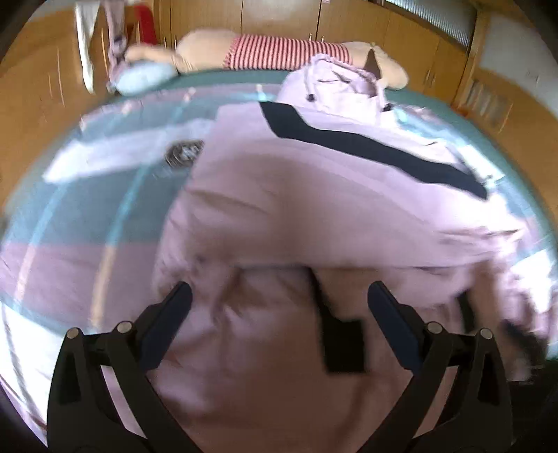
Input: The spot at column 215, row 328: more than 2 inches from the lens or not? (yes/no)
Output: Yes.
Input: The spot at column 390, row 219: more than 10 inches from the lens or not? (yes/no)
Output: No.
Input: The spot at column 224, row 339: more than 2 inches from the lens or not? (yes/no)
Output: Yes.
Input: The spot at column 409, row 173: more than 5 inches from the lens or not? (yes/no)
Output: Yes.
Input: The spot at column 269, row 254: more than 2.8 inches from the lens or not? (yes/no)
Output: Yes.
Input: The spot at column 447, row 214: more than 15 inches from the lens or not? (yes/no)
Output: No.
